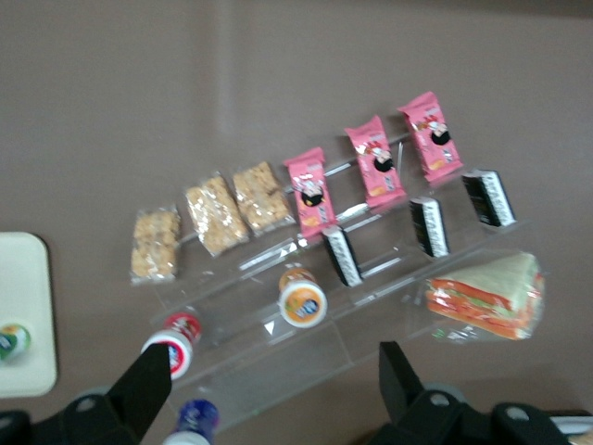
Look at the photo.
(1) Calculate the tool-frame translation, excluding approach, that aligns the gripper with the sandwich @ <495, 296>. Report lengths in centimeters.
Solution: Right 21.1 cm, then down 5.0 cm.
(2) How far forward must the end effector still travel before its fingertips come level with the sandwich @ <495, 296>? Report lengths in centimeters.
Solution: 21.0 cm.
